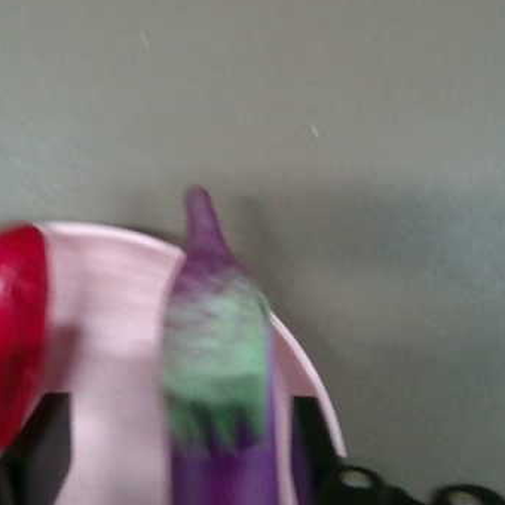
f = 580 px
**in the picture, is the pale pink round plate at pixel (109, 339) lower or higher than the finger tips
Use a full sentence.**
In the picture, the pale pink round plate at pixel (109, 339) appears higher than the finger tips.

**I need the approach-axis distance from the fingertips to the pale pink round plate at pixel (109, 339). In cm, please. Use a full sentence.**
The forward offset of the pale pink round plate at pixel (109, 339) from the gripper's fingertips along the tool axis is 5.9 centimetres.

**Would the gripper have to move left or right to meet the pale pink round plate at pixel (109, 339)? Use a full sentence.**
Relative to the gripper, the pale pink round plate at pixel (109, 339) is on the left.

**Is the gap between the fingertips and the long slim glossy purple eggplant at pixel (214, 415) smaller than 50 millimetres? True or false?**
True

